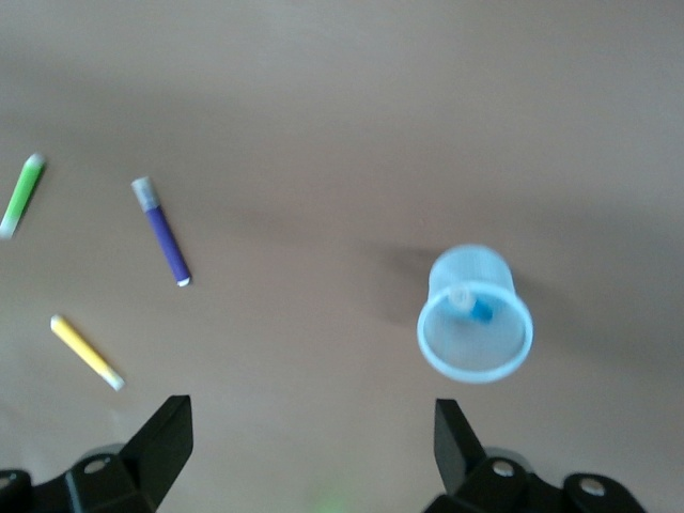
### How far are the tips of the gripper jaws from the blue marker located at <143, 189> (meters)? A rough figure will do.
0.40m.

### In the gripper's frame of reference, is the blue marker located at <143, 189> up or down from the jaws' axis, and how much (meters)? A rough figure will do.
Up by 0.10m.

